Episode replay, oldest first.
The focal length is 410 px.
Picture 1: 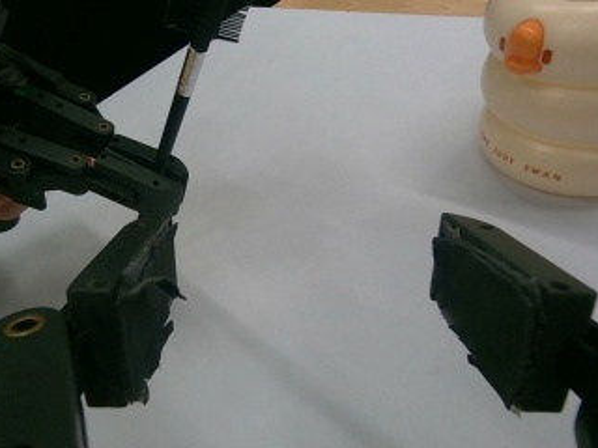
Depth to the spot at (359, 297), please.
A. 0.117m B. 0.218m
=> B
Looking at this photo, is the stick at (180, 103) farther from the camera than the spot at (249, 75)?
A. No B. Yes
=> A
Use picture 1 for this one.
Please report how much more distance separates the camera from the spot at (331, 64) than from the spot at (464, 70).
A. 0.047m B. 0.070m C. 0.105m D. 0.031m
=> B
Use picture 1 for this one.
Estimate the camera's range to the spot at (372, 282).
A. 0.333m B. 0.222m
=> B
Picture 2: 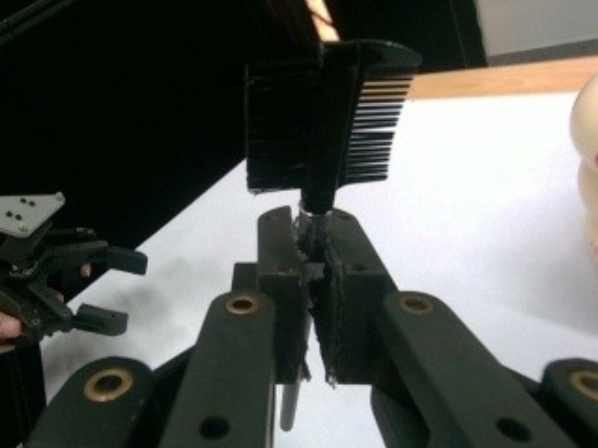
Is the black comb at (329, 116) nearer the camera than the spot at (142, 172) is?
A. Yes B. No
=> A
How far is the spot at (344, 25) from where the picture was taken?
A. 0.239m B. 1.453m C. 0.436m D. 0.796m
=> B
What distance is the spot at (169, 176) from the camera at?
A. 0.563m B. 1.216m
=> B
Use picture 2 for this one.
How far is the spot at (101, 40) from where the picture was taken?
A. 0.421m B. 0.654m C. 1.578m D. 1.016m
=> D
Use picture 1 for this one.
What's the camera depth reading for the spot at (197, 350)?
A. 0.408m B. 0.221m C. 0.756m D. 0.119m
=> B
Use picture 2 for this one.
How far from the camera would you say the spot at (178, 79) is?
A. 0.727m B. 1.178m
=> B
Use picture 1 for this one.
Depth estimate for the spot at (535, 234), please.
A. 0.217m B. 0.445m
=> A
